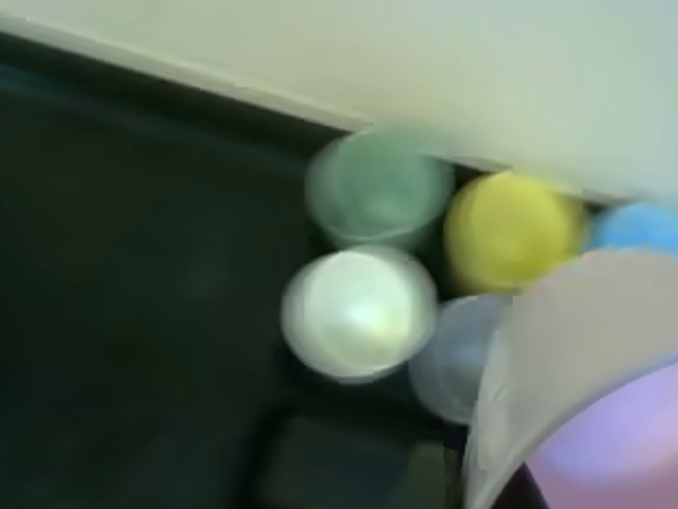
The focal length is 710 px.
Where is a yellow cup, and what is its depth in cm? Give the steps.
Location: (513, 229)
Opposite edges: (450, 258), (570, 198)
Span in the image = √((570 - 450)² + (258 - 198)²) = 134 px
Real span ≈ 8.7 cm
Distance from the camera = focal length × real span / span in the image = 710 × 8.7 / 134 = 46.1 cm
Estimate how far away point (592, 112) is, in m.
0.375
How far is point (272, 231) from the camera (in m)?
0.514
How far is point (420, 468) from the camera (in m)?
0.087
